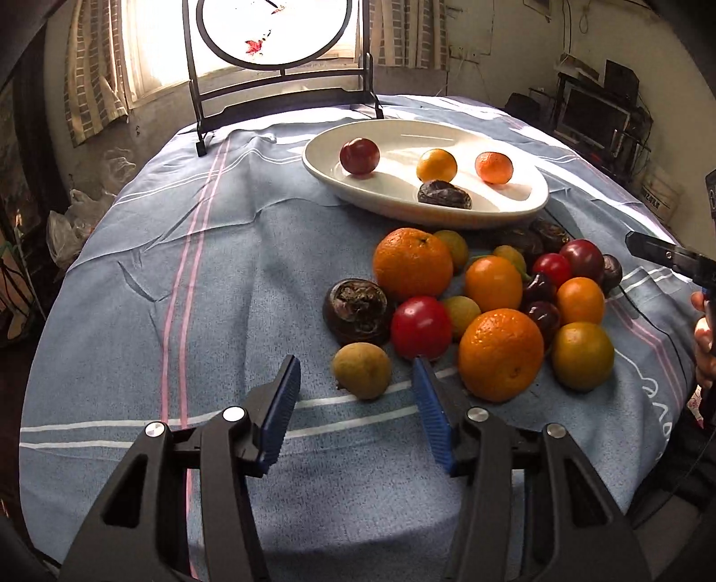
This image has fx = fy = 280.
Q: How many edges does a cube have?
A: Twelve edges
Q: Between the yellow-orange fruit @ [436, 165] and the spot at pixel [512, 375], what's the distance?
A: 7.7in
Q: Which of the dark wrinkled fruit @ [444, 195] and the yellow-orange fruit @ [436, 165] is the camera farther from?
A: the yellow-orange fruit
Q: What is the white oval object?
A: It is a plate with a few pieces of fruit on it.
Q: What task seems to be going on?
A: Moving fruit between the table and plate
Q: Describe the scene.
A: A table covered with a blue cloth with pink and white stripes holds a pile of assorted fruit and a white oval plate with a few more pieces on it. Two dark gripper jaws reach in from the bottom of the view. A bright window with curtains and some black electronics are in the background.
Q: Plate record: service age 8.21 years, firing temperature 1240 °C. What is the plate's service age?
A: The plate's service age is 8.21 years.
